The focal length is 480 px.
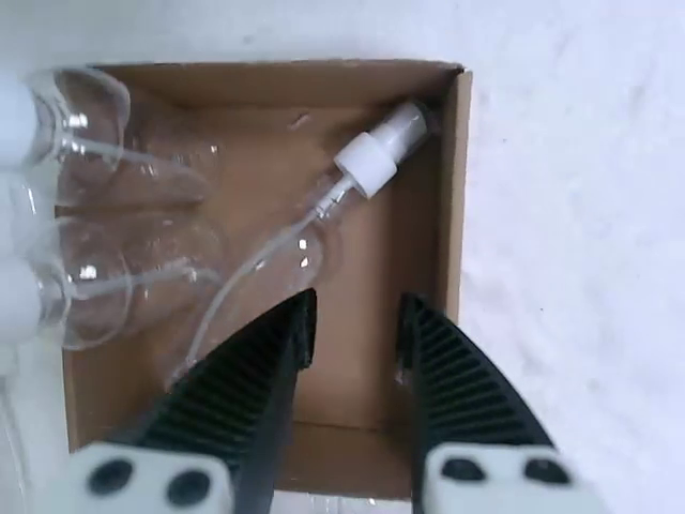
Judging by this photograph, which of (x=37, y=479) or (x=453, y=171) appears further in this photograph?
(x=37, y=479)

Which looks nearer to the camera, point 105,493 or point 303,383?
point 105,493

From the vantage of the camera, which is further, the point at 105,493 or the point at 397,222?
the point at 397,222

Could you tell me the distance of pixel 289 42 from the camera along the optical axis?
0.223 m

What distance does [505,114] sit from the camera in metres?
0.212

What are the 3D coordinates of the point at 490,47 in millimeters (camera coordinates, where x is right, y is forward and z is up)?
(59, 211, 91)

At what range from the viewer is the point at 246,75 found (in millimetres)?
186

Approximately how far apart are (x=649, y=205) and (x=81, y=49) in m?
0.275

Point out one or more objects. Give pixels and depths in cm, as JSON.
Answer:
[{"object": "box", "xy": [455, 192], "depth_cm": 17.1}]

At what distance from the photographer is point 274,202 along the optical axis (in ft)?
0.758

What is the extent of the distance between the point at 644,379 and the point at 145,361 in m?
0.234

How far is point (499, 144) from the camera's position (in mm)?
214

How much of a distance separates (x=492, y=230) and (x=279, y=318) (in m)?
0.127

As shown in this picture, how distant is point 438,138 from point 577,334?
0.352 ft

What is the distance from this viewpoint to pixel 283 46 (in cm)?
22.4

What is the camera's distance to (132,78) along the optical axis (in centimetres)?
19.4

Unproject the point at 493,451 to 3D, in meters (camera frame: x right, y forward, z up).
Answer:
(0.023, 0.081, -0.033)

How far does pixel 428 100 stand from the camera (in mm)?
207
